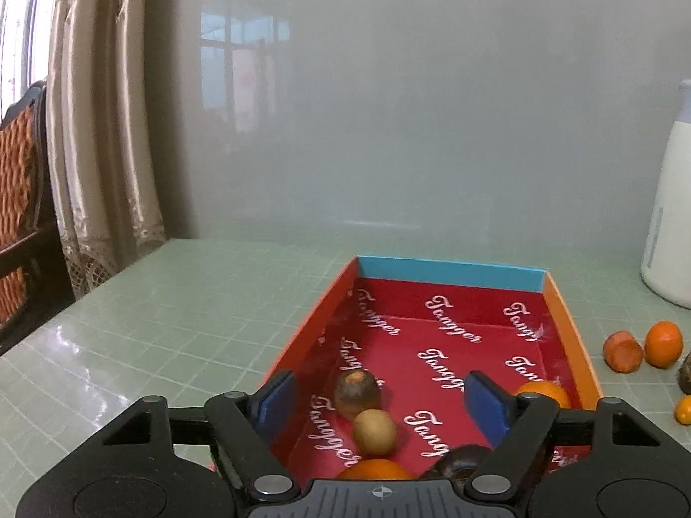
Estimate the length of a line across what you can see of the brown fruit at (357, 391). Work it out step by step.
Actual span ≈ 2.9 cm
Opposite edges: (333, 401), (377, 384)
Span in pixels = √((377 − 333)² + (401 − 384)²) = 47 px
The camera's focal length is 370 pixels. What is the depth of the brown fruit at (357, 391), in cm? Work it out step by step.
Depth = focal length × actual span ÷ span in pixels = 370 × 2.9 ÷ 47 = 22.8 cm
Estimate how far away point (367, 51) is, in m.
0.421
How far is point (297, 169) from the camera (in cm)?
51.8
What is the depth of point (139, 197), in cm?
52.0
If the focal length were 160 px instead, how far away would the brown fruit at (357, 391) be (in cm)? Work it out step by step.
Depth = focal length × actual span ÷ span in pixels = 160 × 2.9 ÷ 47 = 9.9 cm
